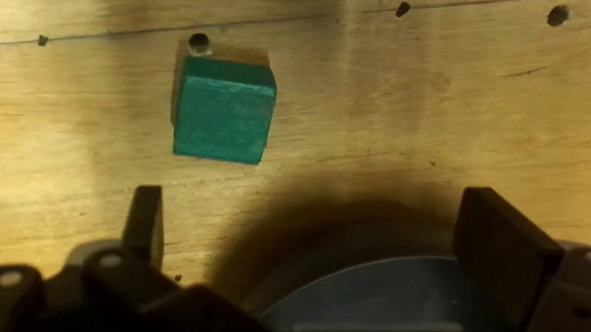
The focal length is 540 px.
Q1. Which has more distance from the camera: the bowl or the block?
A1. bowl

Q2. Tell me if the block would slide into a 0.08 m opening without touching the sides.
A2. Yep.

